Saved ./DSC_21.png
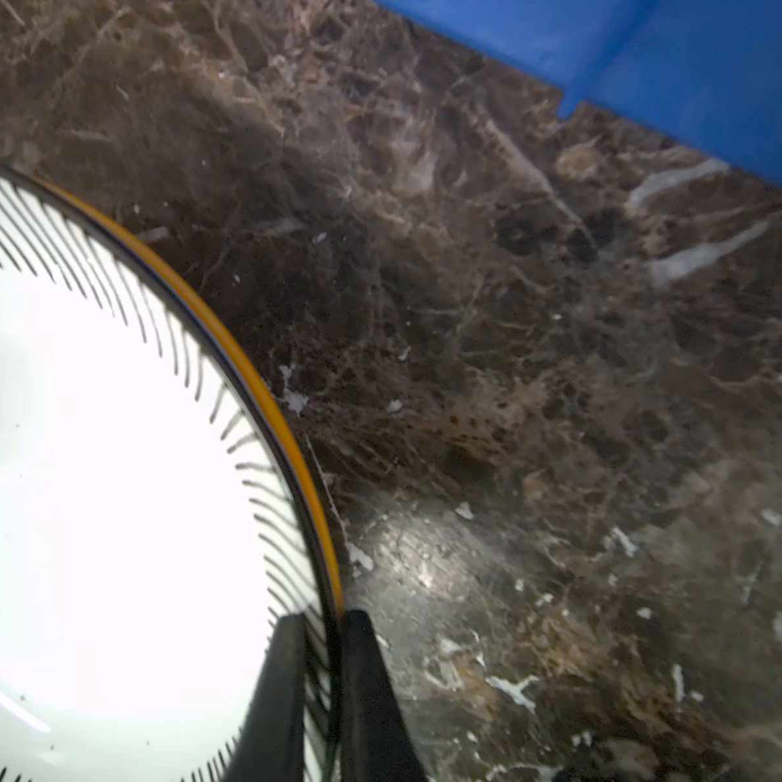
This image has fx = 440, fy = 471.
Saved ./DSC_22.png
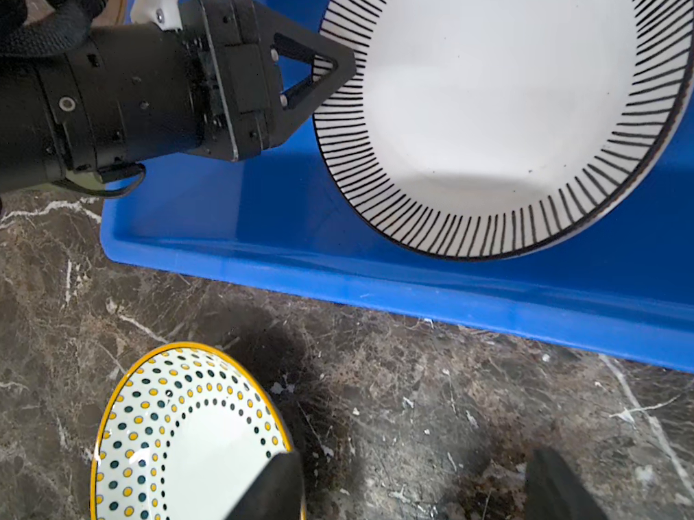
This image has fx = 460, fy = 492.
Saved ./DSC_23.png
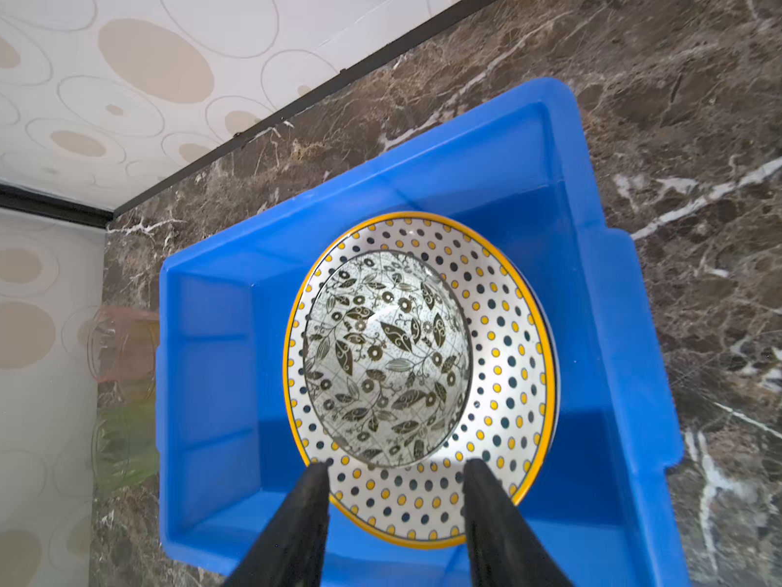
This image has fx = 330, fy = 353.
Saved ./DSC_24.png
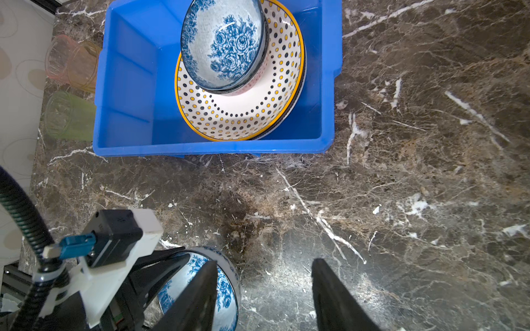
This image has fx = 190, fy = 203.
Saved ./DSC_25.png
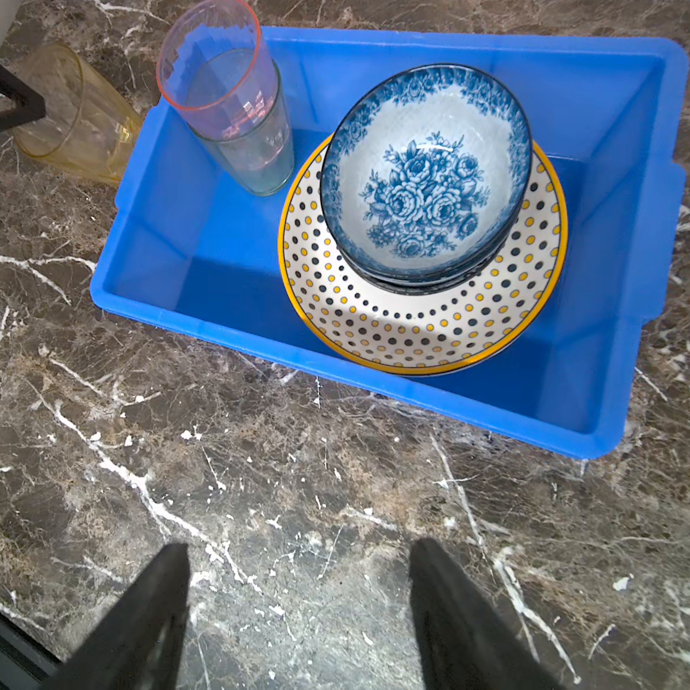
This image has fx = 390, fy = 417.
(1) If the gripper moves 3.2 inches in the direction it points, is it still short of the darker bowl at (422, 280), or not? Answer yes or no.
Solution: yes
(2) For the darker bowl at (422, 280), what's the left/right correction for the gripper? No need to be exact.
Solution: 3 inches to the right, more or less.
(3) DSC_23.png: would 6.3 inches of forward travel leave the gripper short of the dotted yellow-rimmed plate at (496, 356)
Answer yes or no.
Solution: no
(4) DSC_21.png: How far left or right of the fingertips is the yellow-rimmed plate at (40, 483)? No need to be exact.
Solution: Roughly 3 inches to the left.
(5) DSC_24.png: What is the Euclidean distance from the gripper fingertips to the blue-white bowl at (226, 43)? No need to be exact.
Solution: Something like 11 inches.
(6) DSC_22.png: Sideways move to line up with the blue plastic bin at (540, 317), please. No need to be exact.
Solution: I'd say 2 inches to the right.
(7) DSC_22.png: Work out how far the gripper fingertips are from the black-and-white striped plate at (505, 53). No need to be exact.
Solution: Around 8 inches, I'd say.
